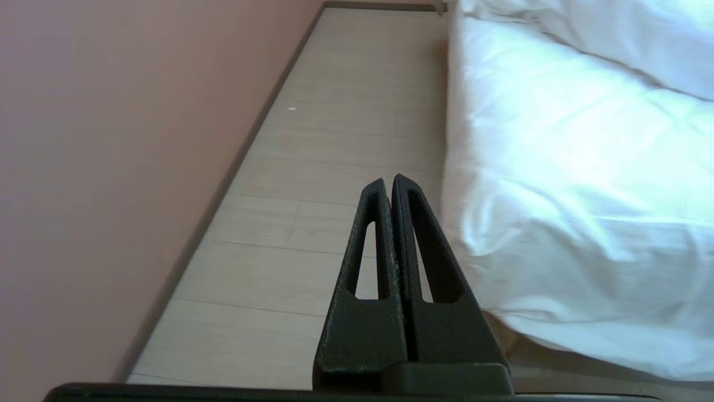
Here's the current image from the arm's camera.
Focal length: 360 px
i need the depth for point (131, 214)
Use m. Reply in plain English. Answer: 0.82 meters, roughly.
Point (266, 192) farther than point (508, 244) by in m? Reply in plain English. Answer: Point (266, 192) is 0.74 meters farther back.
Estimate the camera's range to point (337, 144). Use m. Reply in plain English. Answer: Looks like 1.38 meters.
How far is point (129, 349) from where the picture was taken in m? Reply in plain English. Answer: 0.85 meters or so.
